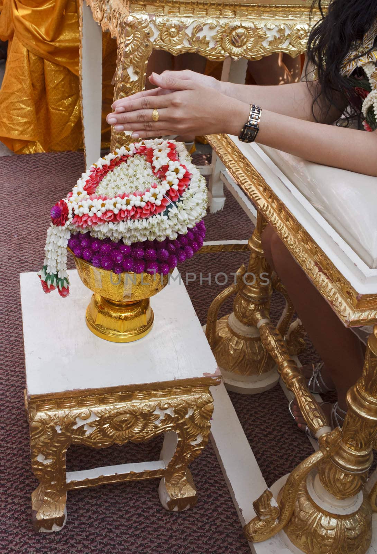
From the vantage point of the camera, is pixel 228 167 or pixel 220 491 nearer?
pixel 228 167

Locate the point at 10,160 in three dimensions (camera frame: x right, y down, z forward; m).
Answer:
(-0.72, -0.47, 2.23)

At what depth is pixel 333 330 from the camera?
1.06 metres

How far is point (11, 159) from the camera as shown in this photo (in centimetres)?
223

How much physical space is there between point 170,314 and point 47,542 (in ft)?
1.59

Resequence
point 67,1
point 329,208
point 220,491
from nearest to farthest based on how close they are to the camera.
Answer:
point 329,208 → point 220,491 → point 67,1

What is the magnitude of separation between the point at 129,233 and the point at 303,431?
0.77 m

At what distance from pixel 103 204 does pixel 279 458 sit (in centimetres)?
76

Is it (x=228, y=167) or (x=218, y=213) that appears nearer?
(x=228, y=167)

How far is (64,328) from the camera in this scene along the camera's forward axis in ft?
3.14

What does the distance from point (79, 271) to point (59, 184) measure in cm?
130

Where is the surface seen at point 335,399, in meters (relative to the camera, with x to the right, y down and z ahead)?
(0.37, 0.31, 1.40)

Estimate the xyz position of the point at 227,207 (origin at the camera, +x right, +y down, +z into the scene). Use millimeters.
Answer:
(151, -273, 2154)

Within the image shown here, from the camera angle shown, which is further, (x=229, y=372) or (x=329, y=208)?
(x=229, y=372)

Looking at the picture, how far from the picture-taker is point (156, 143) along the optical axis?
93cm

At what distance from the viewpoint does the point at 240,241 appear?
1667 millimetres

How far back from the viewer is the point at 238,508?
1116 mm

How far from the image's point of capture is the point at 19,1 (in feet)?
6.79

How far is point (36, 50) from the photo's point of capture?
2078 millimetres

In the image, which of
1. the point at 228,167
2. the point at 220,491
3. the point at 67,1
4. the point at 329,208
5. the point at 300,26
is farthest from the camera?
the point at 67,1

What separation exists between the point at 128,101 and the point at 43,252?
96cm

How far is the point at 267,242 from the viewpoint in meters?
1.23

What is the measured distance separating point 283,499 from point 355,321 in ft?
1.65
